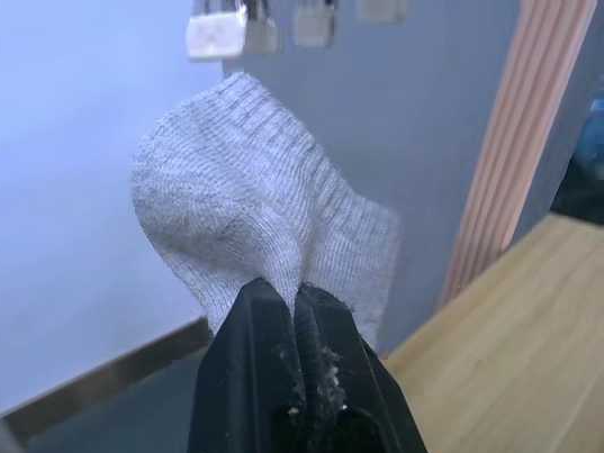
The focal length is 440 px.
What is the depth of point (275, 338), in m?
0.07
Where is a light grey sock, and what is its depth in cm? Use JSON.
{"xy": [240, 197], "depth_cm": 10.3}
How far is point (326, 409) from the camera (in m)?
0.06
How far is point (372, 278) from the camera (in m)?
0.12
